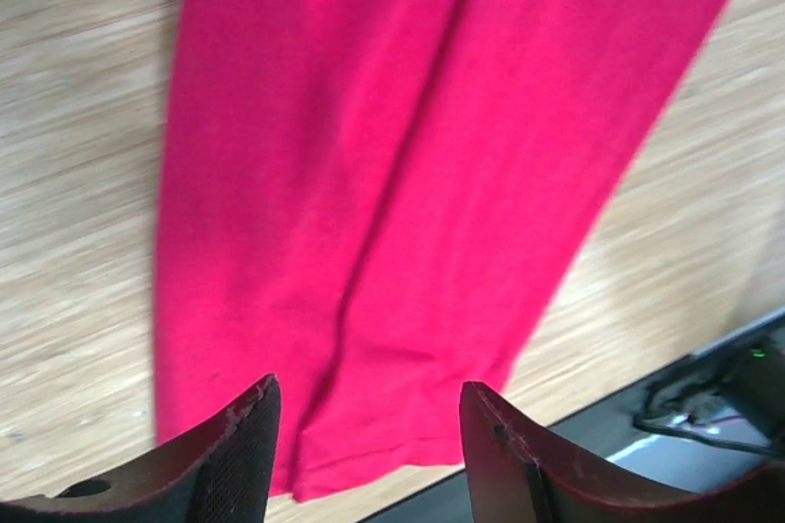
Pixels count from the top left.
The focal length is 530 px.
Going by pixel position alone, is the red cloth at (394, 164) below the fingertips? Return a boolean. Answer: false
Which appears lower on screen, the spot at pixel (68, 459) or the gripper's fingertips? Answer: the spot at pixel (68, 459)
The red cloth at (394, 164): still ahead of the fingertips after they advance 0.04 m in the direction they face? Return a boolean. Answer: true
